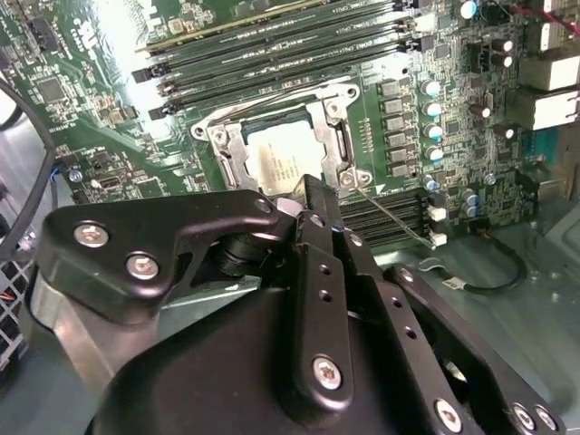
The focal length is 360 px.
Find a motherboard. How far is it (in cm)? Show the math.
Pixel: (395, 100)
Edges: (46, 123), (563, 123)
Size in pixels = 563 - 46 = 517 px
Real size ~ 30.1 cm
Distance = focal length * real size / size in pixels = 360 * 30.1 / 517 = 21.0 cm
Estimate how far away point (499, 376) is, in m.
0.086
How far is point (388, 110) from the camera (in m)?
0.213
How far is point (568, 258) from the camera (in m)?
0.193
